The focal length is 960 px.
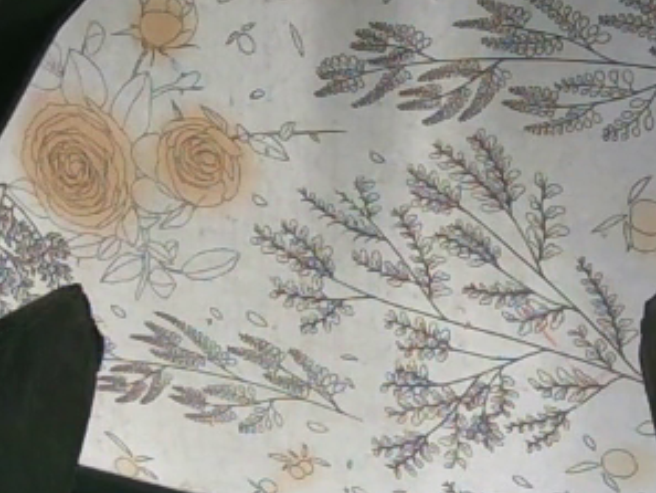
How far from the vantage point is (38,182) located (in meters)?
0.292

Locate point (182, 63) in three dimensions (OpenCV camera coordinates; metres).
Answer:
(-0.039, -0.050, 0.257)

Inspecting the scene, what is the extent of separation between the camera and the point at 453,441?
26.9 cm

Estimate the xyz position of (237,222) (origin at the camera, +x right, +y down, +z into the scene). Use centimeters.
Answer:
(-2.5, -0.7, 27.0)

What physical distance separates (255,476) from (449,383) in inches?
3.01

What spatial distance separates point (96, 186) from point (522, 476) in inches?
5.79

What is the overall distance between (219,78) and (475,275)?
0.085 m

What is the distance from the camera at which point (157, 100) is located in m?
0.264

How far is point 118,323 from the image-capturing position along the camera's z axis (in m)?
0.301

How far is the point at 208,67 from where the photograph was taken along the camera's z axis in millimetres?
254

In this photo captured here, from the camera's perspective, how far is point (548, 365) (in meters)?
0.249

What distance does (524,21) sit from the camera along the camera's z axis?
217 mm

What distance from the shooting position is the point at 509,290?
0.245 metres

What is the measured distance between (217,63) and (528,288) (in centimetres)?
10.0

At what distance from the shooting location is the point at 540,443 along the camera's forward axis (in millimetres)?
258

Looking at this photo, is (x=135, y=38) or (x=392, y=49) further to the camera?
(x=135, y=38)

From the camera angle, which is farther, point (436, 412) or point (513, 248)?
point (436, 412)

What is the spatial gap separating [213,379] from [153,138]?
0.076 meters

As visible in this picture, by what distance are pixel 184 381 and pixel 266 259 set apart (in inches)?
2.13

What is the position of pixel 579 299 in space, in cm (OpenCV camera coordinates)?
(6.3, 1.3, 23.8)

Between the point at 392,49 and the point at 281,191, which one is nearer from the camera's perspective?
the point at 392,49
